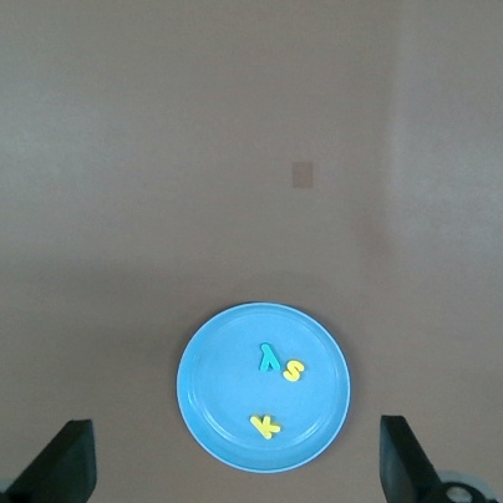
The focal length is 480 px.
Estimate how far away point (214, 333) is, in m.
0.56
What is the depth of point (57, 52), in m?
0.56
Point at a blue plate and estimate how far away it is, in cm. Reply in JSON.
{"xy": [223, 385], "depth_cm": 56.7}
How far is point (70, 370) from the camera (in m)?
0.58
